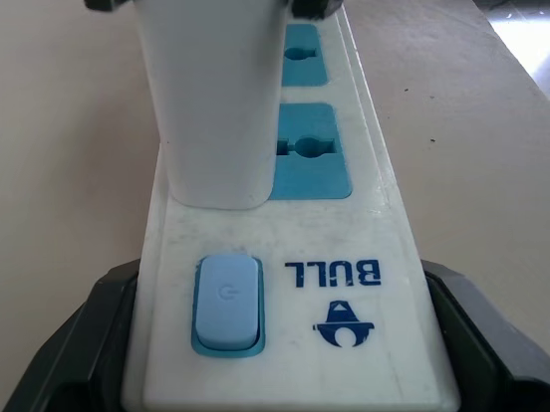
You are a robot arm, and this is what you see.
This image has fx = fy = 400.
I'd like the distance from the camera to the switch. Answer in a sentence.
The depth is 7.2 cm.
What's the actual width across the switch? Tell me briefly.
Around 1.1 cm, I'd say.
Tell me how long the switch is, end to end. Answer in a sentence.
It's 1.8 cm long.
